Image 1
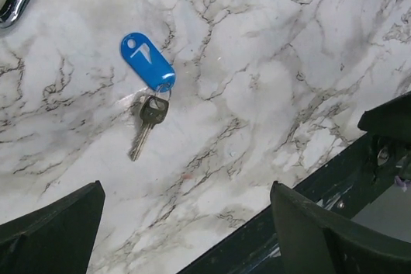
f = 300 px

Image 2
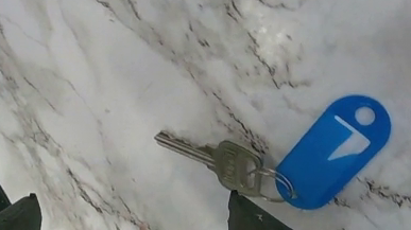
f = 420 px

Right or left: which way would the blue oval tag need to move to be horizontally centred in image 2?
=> left
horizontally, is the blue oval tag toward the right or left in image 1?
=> left
